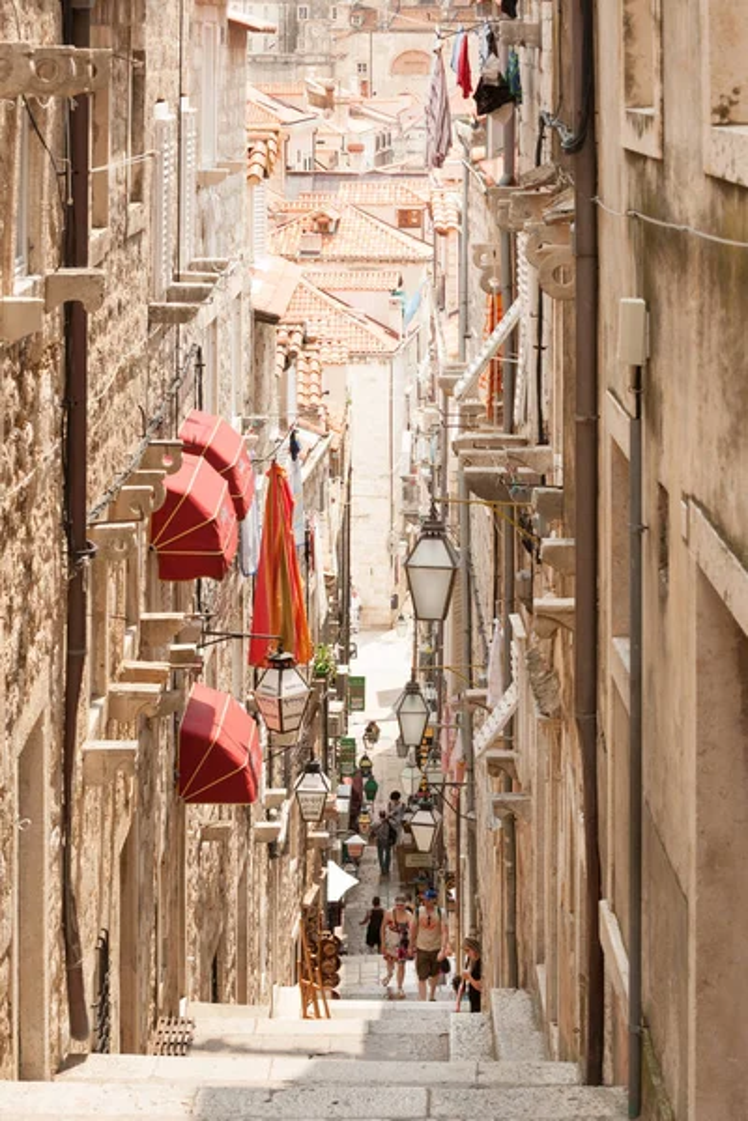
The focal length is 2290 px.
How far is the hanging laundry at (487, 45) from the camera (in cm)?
1767.2
